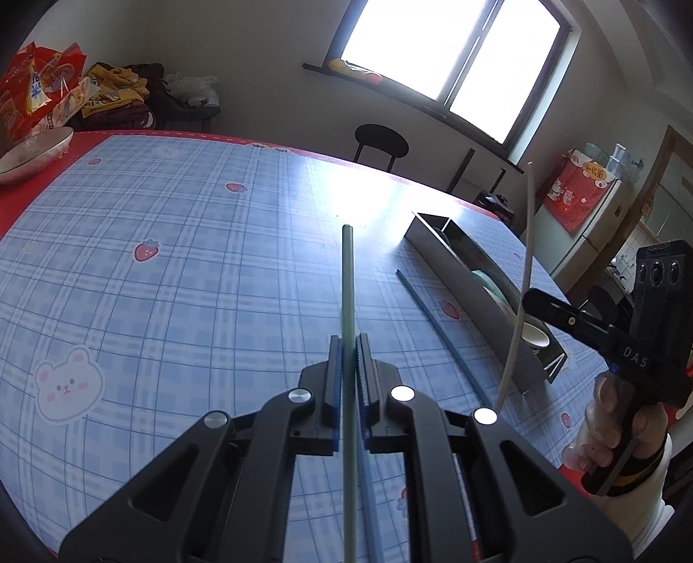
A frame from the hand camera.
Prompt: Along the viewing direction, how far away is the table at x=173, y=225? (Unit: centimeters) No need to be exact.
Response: 23 cm

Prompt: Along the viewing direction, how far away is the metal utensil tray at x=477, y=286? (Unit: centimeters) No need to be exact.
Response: 28 cm

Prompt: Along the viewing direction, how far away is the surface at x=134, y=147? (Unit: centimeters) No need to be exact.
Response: 31 cm

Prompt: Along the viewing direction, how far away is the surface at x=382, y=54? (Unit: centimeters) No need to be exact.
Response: 98 cm

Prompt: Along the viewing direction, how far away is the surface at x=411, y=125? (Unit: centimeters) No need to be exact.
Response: 117 cm

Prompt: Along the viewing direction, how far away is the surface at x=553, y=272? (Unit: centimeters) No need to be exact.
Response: 146 cm

